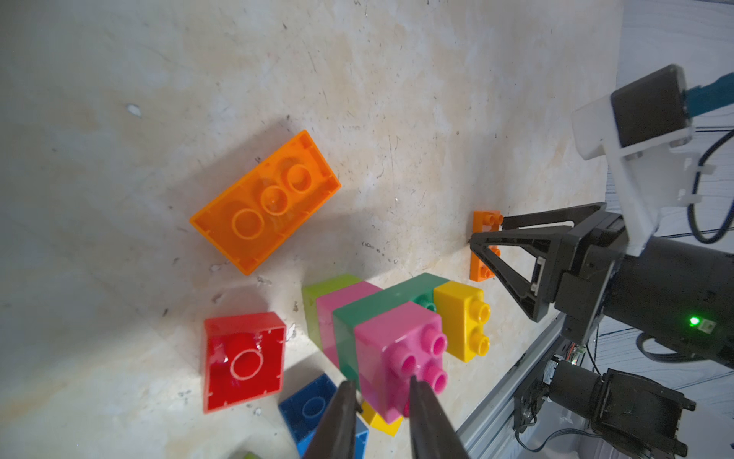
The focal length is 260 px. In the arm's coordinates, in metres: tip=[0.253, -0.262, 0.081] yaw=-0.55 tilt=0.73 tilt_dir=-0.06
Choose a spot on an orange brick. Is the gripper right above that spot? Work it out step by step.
Orange brick: pixel (258, 212)
Going straight down, the gripper lands at: (376, 388)
Error right in the picture ≈ -0.023 m
Error up in the picture ≈ 0.060 m
Picture right, in the arm's axes = (cos(yaw), sin(yaw)) = (cos(-0.55), sin(-0.55)) = (0.853, -0.523)
Picture up, in the arm's axes = (-sin(yaw), cos(yaw)) = (0.523, 0.853)
Move = error right × picture right + error up × picture up = -0.023 × (0.853, -0.523) + 0.060 × (0.523, 0.853) = (0.012, 0.063) m
New position = tip + move = (0.253, -0.262) + (0.012, 0.063) = (0.265, -0.199) m
Length of the move = √(0.012² + 0.063²) = 0.064 m
Lined up (within 0.02 m)? 0.064 ≥ 0.02, so no
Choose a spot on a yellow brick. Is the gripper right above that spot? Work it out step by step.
Yellow brick: pixel (462, 308)
Going straight down, the gripper lands at: (376, 388)
Error right in the picture ≈ 0.045 m
Error up in the picture ≈ 0.020 m
Picture right, in the arm's axes = (cos(yaw), sin(yaw)) = (cos(-0.55), sin(-0.55)) = (0.853, -0.523)
Picture up, in the arm's axes = (-sin(yaw), cos(yaw)) = (0.523, 0.853)
Move = error right × picture right + error up × picture up = 0.045 × (0.853, -0.523) + 0.020 × (0.523, 0.853) = (0.049, -0.006) m
New position = tip + move = (0.253, -0.262) + (0.049, -0.006) = (0.302, -0.268) m
Length of the move = √(0.049² + (-0.006)²) = 0.049 m
Lined up (within 0.02 m)? 0.049 ≥ 0.02, so no
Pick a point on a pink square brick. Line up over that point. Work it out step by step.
Pink square brick: pixel (401, 341)
Going straight down, the gripper lands at: (376, 388)
Error right in the picture ≈ 0.006 m
Error up in the picture ≈ 0.019 m
Picture right, in the arm's axes = (cos(yaw), sin(yaw)) = (cos(-0.55), sin(-0.55)) = (0.853, -0.523)
Picture up, in the arm's axes = (-sin(yaw), cos(yaw)) = (0.523, 0.853)
Move = error right × picture right + error up × picture up = 0.006 × (0.853, -0.523) + 0.019 × (0.523, 0.853) = (0.015, 0.013) m
New position = tip + move = (0.253, -0.262) + (0.015, 0.013) = (0.268, -0.249) m
Length of the move = √(0.015² + 0.013²) = 0.01985 m
Lined up to begin with (within 0.02 m)? 0.01985 < 0.02, so yes
